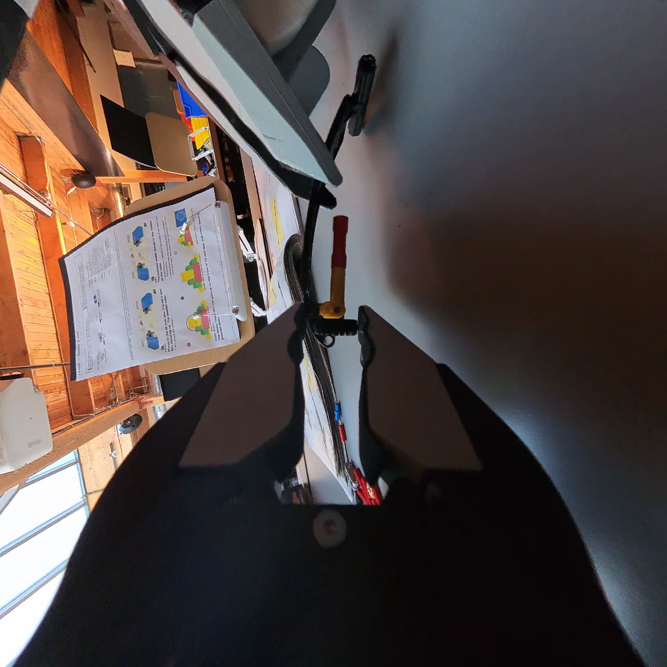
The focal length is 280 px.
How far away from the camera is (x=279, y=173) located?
138 mm

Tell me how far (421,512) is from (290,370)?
2.09 inches

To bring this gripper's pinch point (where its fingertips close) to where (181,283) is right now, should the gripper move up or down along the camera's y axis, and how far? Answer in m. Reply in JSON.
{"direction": "up", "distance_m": 0.076}

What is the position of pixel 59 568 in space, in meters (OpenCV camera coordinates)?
(-3.996, 3.424, 4.077)

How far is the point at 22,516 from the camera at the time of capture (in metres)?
3.751

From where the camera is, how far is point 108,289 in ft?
1.834

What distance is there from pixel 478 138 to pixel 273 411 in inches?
4.01

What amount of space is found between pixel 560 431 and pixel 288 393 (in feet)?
0.253

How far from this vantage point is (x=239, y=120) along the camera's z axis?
0.438 feet

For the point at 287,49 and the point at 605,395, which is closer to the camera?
the point at 605,395

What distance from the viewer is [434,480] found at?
62mm

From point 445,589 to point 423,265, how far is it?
0.105 m

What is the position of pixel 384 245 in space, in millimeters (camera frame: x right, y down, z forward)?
(27, -46, 146)

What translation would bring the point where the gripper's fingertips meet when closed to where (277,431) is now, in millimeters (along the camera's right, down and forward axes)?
(-14, 40, -82)

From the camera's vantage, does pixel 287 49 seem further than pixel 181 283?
No

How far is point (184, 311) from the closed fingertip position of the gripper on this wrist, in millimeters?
444

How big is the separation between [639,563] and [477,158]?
4.48 inches

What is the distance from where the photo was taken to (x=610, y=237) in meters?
0.061

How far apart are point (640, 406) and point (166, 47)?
0.708ft

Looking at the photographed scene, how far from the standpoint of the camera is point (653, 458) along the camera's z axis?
0.060m

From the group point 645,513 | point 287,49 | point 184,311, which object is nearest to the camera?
point 645,513

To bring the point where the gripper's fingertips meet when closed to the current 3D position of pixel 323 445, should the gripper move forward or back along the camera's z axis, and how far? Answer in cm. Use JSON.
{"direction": "forward", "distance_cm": 19.1}

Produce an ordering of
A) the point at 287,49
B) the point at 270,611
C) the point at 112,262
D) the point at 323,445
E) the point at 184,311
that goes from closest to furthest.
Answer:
the point at 270,611, the point at 287,49, the point at 323,445, the point at 184,311, the point at 112,262

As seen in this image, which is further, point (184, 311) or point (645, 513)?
point (184, 311)

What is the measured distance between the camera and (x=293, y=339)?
0.106 metres

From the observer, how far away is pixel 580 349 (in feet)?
0.228

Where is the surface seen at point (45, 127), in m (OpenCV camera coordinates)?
(-4.160, -2.980, 4.044)
